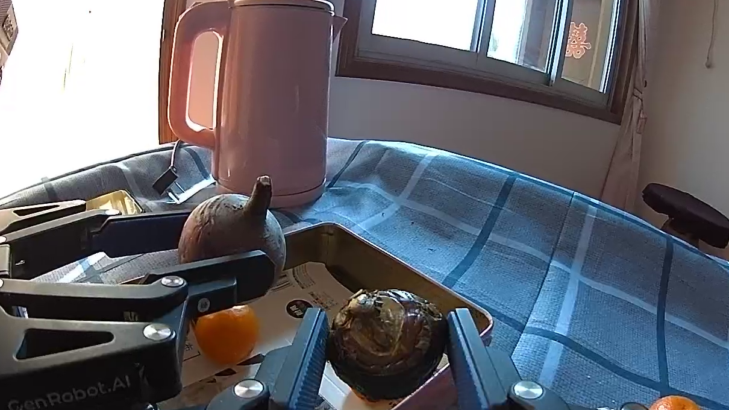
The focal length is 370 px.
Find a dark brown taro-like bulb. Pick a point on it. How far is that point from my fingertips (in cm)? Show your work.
Where the fingertips would meet: at (387, 324), depth ≈ 12.9 cm
Dark brown taro-like bulb: at (387, 344), depth ≈ 10.8 cm
Ahead = object depth - fingertip depth = 10.8 - 12.9 = -2.1 cm
Right of the fingertips ≈ 0.0 cm
Down from the fingertips ≈ 0.1 cm
Distance = sqrt(ahead^2 + right^2 + down^2) = sqrt((-2.1)^2 + 0.0^2 + 0.1^2) = 2.1 cm
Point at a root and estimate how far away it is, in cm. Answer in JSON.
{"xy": [233, 230], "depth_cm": 14.0}
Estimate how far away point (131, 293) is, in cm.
8.6
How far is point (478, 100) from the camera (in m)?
1.395
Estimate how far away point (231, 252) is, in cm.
13.9
